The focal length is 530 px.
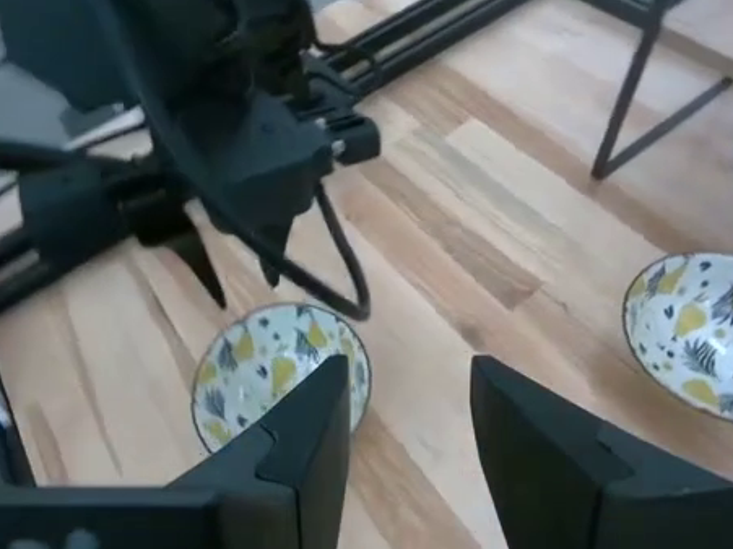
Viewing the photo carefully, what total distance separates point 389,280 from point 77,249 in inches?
9.97

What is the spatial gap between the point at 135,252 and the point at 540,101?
1.414 feet

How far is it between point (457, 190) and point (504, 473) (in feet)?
1.392

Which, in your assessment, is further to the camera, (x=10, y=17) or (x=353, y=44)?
(x=353, y=44)

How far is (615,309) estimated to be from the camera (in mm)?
406

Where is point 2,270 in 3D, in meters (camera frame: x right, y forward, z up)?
(-0.352, 0.502, 0.004)

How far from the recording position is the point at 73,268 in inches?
19.75

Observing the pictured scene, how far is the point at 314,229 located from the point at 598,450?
433mm

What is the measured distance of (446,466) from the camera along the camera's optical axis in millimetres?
358

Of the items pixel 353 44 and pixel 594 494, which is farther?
pixel 353 44

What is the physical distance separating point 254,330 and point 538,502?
325 mm

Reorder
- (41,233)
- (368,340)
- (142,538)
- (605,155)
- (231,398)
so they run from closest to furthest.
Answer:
(142,538) < (41,233) < (231,398) < (368,340) < (605,155)

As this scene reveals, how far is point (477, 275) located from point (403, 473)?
0.171 metres

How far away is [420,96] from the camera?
57.1 centimetres

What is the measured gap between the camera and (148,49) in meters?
0.174

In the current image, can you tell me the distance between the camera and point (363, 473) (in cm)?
36.2

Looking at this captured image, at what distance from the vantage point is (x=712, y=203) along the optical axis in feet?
1.468

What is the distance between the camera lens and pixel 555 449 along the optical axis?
0.069 metres

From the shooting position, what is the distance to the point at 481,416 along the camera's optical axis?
0.096 metres

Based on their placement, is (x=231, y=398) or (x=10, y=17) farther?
(x=231, y=398)

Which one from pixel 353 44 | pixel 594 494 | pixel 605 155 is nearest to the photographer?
pixel 594 494

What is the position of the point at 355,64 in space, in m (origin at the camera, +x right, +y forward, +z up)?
(-0.013, 0.600, 0.238)

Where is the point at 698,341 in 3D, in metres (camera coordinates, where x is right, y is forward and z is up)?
(0.234, 0.373, -0.048)
